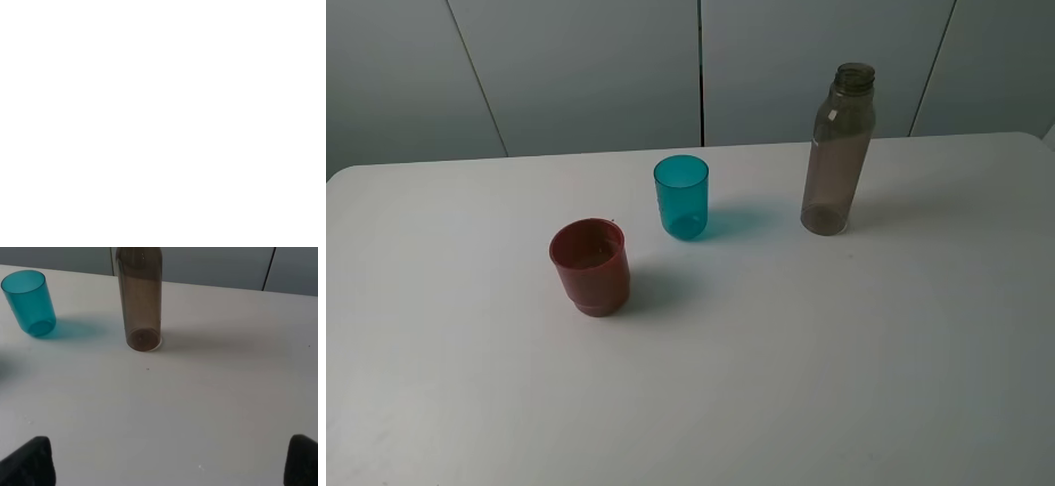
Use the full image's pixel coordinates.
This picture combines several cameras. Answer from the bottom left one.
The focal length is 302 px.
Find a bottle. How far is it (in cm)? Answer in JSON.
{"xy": [140, 302], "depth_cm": 43.6}
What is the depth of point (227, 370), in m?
0.483
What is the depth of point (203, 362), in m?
0.493
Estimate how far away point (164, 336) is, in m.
0.531
